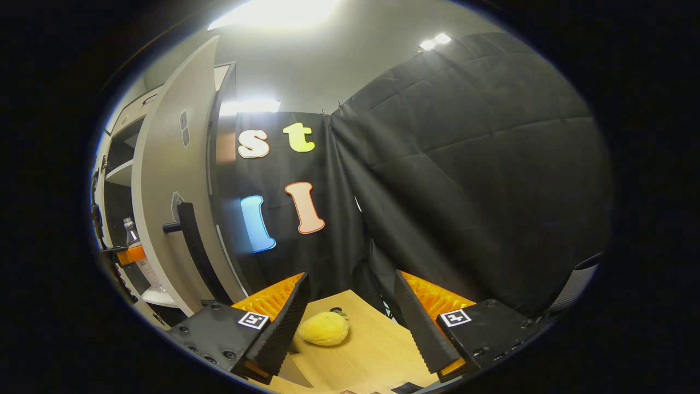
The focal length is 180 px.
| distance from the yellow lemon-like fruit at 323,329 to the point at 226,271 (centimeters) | 42.3 |
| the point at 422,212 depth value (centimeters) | 66.4 |
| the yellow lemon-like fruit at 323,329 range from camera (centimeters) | 44.9 |
